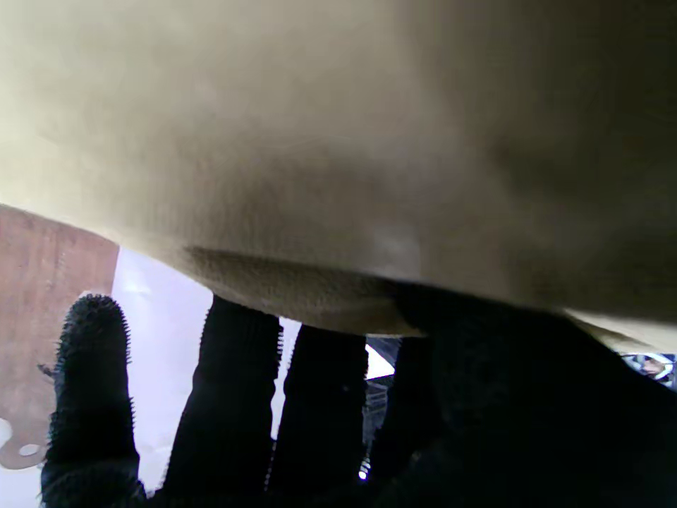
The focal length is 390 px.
the surface at 1,387 observed depth (millimeters): 401
the surface at 39,446 depth (from camera) (millimeters): 421
estimated depth of the surface at 8,250 (millimeters): 415
distance camera to the surface at 183,303 (millimeters): 667
the surface at 72,237 to the surface at 8,458 straight line (millimeters): 273
distant one of the surface at 72,237, the surface at 25,430: surface at 72,237
